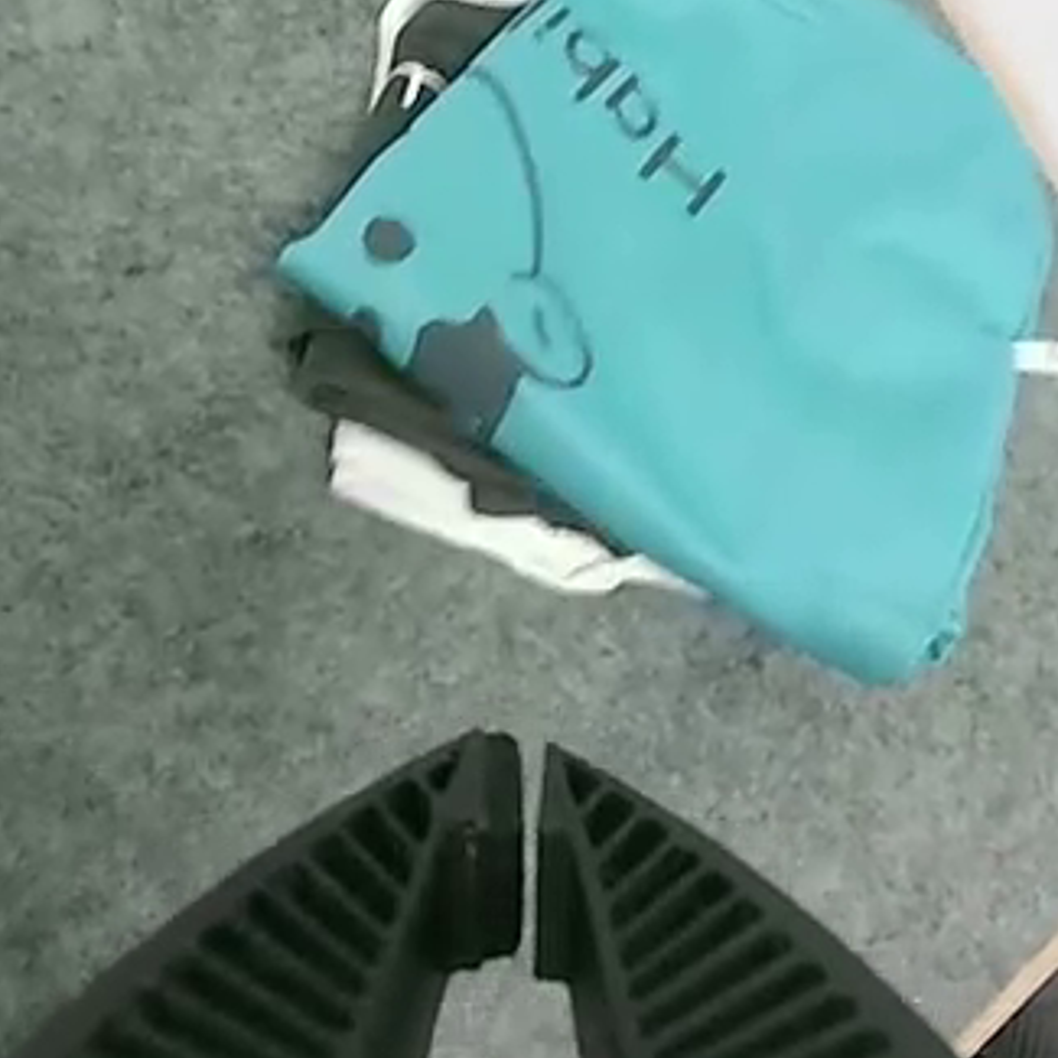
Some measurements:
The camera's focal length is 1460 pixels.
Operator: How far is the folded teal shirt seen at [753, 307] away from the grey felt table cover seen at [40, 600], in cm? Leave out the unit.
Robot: 15.3
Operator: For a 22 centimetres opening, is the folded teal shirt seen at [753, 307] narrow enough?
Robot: yes
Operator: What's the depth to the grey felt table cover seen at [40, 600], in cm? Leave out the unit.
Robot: 26.8
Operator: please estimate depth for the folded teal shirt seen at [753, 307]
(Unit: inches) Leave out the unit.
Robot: 12.2
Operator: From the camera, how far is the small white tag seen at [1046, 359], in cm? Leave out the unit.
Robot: 32.3
